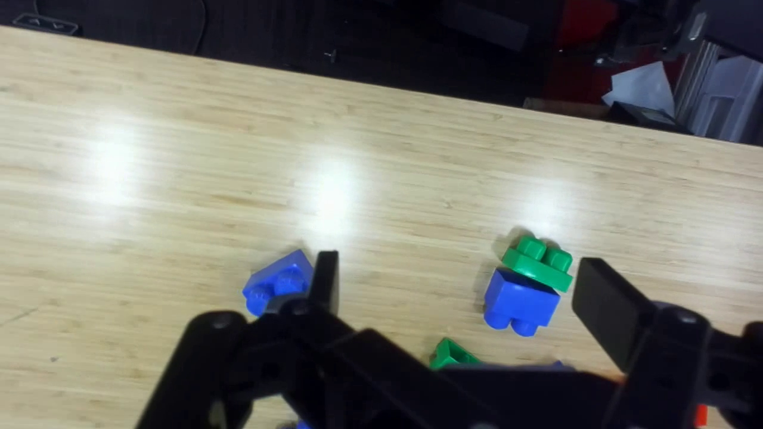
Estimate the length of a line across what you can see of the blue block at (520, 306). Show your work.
Actual size ≈ 6.8 cm
Opposite edges: (486, 292), (549, 319)
Size in pixels = √((549 - 486)² + (319 - 292)²) = 69 px
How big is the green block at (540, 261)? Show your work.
Actual size ≈ 5.9 cm
Opposite edges: (510, 248), (566, 273)
Size in pixels = √((566 - 510)² + (273 - 248)²) = 61 px
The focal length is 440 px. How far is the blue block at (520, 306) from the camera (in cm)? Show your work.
Depth = focal length · actual size / size in pixels = 440 · 6.8 / 69 = 43.4 cm
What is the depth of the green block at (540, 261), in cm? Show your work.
Depth = focal length · actual size / size in pixels = 440 · 5.9 / 61 = 42.6 cm
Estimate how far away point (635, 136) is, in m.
0.429
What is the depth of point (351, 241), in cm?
45.3
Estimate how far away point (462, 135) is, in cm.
42.5
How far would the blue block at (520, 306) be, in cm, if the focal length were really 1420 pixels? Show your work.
Depth = focal length · actual size / size in pixels = 1420 · 6.8 / 69 = 139.9 cm
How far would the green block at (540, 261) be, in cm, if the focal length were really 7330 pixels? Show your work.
Depth = focal length · actual size / size in pixels = 7330 · 5.9 / 61 = 709.0 cm
